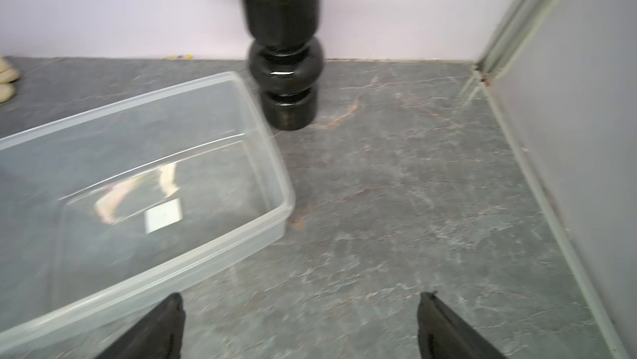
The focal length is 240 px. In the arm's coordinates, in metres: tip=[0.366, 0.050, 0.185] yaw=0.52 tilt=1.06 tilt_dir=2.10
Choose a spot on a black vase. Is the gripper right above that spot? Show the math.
Black vase: pixel (284, 65)
Spot straight below the gripper: (301, 331)
Error right in the image ≈ -0.019 m
Error up in the image ≈ 0.248 m
Image right, in the arm's axes = (cos(yaw), sin(yaw)) = (cos(0.52), sin(0.52)) = (0.868, 0.497)
Image up, in the arm's axes = (-sin(yaw), cos(yaw)) = (-0.497, 0.868)
Move = error right × image right + error up × image up = -0.019 × (0.868, 0.497) + 0.248 × (-0.497, 0.868) = (-0.140, 0.206) m
Target = tip + move = (0.366, 0.050) + (-0.140, 0.206) = (0.226, 0.256) m
Length of the move = √((-0.140)² + 0.206²) = 0.249 m
Lined up (within 0.02 m)? 0.249 ≥ 0.02, so no
